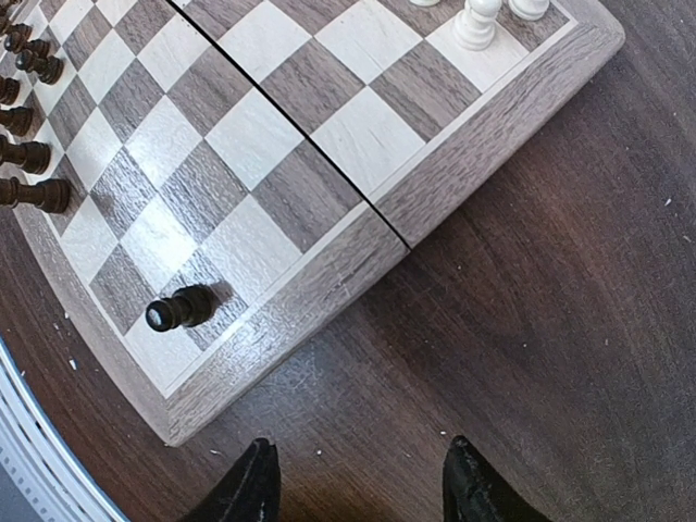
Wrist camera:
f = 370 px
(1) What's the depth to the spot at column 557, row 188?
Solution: 14.4 cm, roughly.
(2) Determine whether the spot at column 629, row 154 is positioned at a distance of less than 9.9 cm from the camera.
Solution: No.
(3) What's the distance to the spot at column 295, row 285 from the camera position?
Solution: Looks like 13.2 cm.
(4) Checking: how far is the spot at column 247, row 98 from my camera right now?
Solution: About 12.8 cm from the camera.
